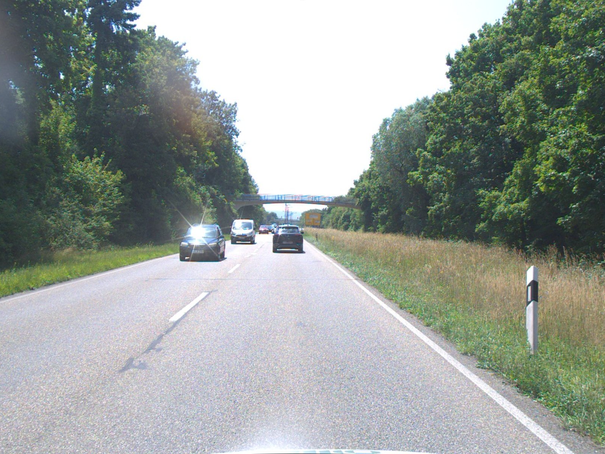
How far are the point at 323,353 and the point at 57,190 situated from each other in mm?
24524

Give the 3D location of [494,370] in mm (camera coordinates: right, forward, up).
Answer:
(2087, 6643, -1486)

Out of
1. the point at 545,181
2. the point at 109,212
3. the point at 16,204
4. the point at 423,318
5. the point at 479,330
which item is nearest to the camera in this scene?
the point at 479,330

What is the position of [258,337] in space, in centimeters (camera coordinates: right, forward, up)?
(-61, 853, -147)

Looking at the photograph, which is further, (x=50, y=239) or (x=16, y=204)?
(x=50, y=239)

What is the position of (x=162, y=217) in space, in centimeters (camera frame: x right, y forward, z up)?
(-1158, 5029, 77)

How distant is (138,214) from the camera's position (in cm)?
3992

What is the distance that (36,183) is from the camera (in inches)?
1246

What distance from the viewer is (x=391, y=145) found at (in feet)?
207

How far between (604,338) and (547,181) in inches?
702

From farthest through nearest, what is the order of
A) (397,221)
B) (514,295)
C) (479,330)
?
(397,221)
(514,295)
(479,330)

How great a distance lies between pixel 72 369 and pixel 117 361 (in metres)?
0.59

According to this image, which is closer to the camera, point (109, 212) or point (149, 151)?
point (109, 212)

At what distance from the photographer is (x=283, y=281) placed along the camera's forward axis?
17.0m

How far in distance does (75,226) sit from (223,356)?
24.9 m

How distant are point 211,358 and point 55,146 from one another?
32182mm

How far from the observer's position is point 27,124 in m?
32.1

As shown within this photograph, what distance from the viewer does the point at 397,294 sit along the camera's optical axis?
13113 millimetres

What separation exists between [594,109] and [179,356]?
20.0 metres

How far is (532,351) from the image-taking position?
5.98 metres

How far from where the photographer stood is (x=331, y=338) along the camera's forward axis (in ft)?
27.7

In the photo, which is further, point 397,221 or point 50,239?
point 397,221

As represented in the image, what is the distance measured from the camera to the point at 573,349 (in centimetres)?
764
